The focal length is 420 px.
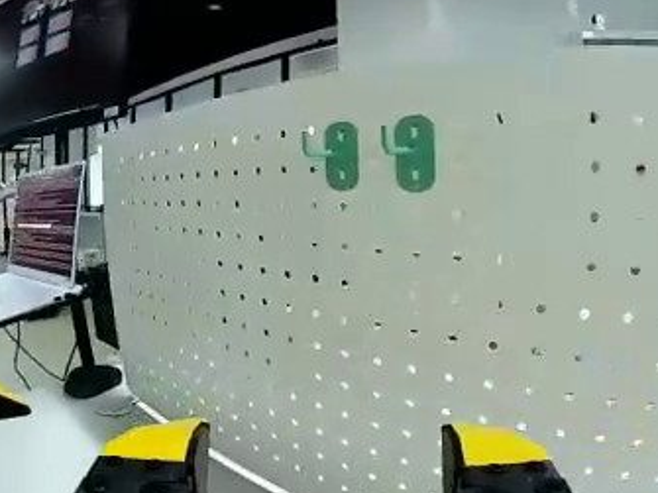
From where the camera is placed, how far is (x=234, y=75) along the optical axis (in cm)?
421.5

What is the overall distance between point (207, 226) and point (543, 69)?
0.290 m

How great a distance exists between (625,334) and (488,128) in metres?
0.137

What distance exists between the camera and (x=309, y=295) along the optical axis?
0.981ft

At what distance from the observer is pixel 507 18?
2270 mm

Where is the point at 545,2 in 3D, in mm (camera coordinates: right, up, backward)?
(1424, 1568, -2100)

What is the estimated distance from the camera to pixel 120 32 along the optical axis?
21.85 inches

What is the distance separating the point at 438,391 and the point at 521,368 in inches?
2.25

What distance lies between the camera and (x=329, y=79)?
0.263 m

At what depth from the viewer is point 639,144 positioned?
0.163m

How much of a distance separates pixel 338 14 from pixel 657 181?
3156mm

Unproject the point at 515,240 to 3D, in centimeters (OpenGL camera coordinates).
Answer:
(10.1, 0.3, -21.0)

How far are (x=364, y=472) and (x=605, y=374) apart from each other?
19.6cm

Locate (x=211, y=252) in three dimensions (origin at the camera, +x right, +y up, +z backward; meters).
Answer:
(-0.104, -0.006, -0.358)

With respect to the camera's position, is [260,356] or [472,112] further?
[260,356]

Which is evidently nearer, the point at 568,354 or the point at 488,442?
the point at 488,442

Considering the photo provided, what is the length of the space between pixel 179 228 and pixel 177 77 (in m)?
4.748

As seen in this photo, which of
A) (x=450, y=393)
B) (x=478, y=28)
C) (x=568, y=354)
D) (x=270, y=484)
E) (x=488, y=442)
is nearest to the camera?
(x=488, y=442)

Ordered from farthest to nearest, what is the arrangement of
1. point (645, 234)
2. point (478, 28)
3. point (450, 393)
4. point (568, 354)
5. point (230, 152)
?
point (478, 28) → point (230, 152) → point (450, 393) → point (568, 354) → point (645, 234)

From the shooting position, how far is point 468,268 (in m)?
0.229

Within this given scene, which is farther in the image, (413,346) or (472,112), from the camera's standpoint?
(413,346)

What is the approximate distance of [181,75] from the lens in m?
4.313

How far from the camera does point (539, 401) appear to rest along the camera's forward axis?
0.692 feet
